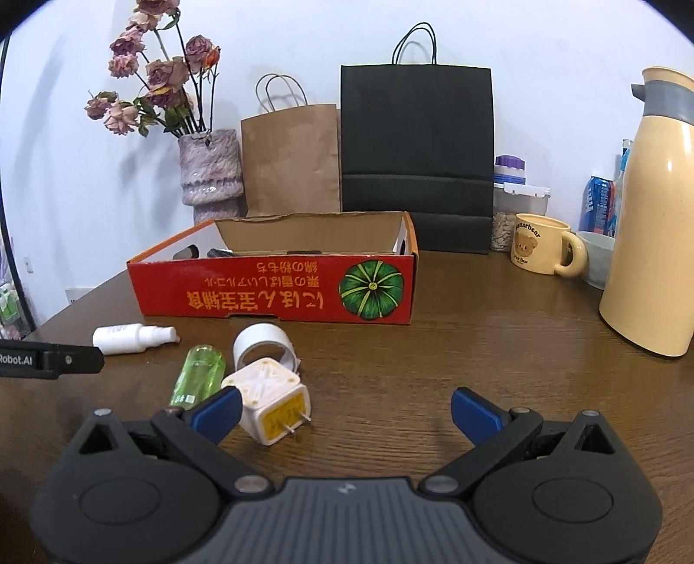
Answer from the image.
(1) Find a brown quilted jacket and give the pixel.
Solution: brown quilted jacket not visible
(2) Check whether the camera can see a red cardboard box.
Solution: yes
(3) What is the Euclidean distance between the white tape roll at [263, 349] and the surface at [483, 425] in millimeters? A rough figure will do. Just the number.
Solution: 163
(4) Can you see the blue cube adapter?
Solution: no
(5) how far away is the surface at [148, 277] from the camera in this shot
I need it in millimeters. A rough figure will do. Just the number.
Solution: 318
